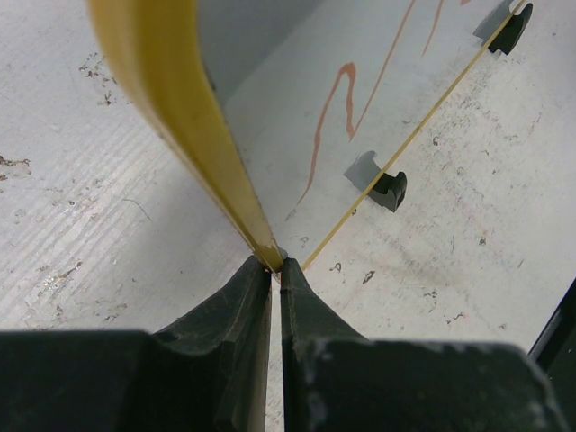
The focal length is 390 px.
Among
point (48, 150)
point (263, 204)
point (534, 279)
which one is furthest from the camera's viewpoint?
point (534, 279)

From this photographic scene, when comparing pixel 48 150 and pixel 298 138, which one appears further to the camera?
pixel 298 138

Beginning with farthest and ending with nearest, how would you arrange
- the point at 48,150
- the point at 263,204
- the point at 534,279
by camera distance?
the point at 534,279, the point at 263,204, the point at 48,150

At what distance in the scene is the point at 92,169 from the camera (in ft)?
0.650

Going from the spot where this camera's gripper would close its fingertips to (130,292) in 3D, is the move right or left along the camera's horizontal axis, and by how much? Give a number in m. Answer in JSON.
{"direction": "left", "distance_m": 0.079}

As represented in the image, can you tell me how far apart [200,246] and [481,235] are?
0.654 feet

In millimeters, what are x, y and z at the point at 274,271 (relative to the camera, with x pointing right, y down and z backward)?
(-4, 19, -133)

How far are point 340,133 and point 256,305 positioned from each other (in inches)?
6.49

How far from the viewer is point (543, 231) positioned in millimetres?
300

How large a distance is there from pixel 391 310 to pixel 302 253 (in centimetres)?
7.5

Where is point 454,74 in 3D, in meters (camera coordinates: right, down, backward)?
(0.115, -0.097, -0.268)

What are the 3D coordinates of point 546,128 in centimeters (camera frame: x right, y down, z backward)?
(19.8, -6.7, -29.6)

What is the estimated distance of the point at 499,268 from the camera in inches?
11.34

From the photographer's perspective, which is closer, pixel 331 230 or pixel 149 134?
pixel 149 134

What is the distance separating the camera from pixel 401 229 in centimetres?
25.9

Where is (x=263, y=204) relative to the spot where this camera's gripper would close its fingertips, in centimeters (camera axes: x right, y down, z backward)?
(-0.9, -2.5, -8.1)

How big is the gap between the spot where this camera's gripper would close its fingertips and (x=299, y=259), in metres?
0.090

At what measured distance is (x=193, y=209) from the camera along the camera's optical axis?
0.215 meters

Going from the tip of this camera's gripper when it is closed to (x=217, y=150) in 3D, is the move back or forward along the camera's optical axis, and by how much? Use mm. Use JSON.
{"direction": "back", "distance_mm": 79}

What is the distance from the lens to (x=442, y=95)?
265mm

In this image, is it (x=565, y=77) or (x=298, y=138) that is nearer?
(x=298, y=138)

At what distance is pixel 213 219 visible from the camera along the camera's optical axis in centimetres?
21.9

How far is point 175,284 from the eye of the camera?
21.4 cm

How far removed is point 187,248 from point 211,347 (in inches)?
6.13

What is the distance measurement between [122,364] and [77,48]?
208 millimetres

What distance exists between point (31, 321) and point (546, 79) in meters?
0.374

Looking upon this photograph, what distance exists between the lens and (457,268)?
27.6 cm
